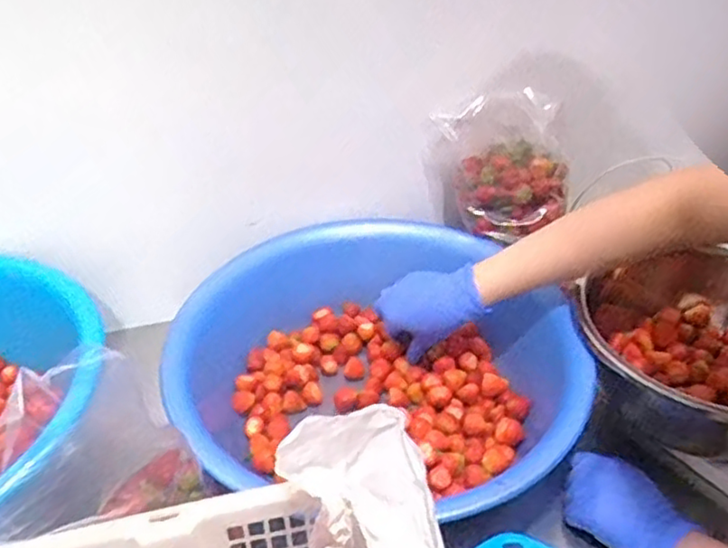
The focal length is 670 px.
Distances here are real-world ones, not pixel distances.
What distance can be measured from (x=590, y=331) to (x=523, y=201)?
0.19 m

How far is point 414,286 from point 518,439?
0.623ft

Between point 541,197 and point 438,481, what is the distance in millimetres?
342

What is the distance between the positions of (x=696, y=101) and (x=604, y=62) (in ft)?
0.34

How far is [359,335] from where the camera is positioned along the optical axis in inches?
31.59

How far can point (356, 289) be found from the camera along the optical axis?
83.4 cm

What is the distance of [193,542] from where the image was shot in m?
0.47

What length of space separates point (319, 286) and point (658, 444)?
41.2 cm

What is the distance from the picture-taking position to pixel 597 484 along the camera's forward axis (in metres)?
0.62

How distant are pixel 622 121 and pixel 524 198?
0.13 m

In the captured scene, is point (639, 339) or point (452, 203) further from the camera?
point (452, 203)

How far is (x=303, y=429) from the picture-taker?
1.372 ft

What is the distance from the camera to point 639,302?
84.6 centimetres

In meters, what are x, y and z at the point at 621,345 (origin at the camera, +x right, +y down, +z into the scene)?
(0.289, 0.081, 0.757)

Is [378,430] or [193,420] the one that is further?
[193,420]

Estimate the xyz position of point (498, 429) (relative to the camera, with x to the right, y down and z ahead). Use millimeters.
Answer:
(133, 154, 666)

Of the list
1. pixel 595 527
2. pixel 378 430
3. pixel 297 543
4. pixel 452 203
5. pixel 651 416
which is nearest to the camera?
pixel 378 430

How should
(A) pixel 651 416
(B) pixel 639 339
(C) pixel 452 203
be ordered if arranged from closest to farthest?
(A) pixel 651 416 < (B) pixel 639 339 < (C) pixel 452 203

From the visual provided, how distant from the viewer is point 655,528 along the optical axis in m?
0.60

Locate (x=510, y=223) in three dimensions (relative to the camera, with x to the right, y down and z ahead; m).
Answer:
(0.171, -0.058, 0.782)

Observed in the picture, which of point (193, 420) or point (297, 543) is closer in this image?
point (297, 543)

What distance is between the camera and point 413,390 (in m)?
0.73

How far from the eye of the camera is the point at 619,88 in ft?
2.18
